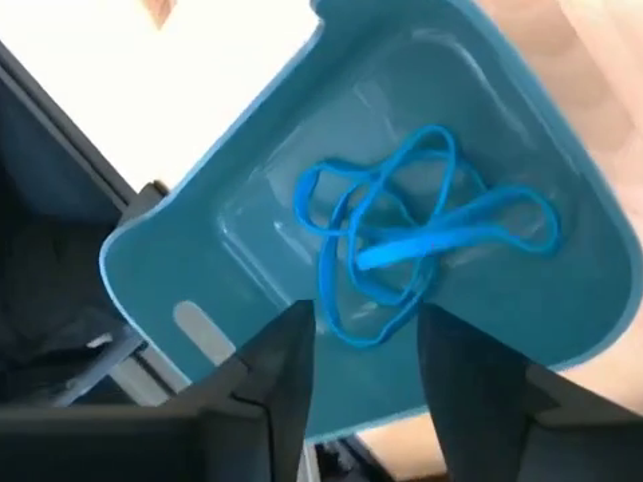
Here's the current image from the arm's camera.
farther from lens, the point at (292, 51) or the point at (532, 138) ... The point at (292, 51)
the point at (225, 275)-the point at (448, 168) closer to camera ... The point at (448, 168)
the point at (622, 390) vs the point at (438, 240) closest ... The point at (438, 240)
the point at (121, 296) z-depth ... 16.4 centimeters
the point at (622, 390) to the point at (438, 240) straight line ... 10.0 centimeters
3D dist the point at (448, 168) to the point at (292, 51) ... 6.8 centimeters
